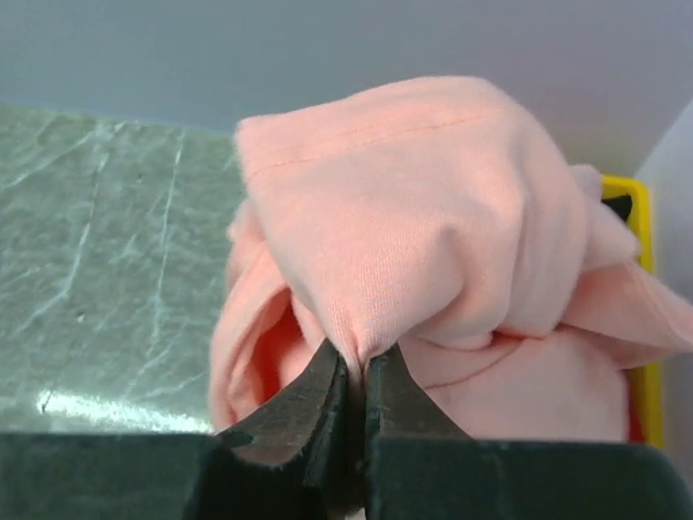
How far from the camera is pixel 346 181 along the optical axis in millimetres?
153

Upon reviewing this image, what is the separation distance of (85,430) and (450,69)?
0.554 metres

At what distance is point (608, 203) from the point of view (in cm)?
62.3

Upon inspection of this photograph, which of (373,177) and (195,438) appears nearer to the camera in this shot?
(195,438)

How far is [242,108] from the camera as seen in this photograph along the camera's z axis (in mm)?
707

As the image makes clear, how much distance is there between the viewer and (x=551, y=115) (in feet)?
1.962

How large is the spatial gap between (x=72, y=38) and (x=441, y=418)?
2.397ft

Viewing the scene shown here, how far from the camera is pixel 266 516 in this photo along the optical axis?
0.048 m

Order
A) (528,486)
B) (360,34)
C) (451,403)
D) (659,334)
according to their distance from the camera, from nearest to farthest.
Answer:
(528,486), (451,403), (659,334), (360,34)

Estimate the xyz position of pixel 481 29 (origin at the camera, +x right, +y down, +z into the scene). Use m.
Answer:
(0.134, -0.229, 0.522)

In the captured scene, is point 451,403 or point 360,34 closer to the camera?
point 451,403

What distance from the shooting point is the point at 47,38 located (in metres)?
0.669

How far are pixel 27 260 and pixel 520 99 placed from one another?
62.1 centimetres

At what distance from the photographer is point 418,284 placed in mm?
132

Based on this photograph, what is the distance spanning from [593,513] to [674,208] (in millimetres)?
617

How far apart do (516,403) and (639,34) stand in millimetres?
456

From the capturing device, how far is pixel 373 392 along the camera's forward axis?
0.097 m

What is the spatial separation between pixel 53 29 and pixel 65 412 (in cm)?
44.5

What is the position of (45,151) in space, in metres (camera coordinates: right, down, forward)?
(-0.409, -0.147, 0.750)

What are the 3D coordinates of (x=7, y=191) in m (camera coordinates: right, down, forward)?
(-0.443, -0.090, 0.724)

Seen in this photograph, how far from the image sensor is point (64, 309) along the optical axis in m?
0.645

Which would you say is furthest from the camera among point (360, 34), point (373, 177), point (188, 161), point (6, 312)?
point (188, 161)

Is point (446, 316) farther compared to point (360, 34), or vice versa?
point (360, 34)
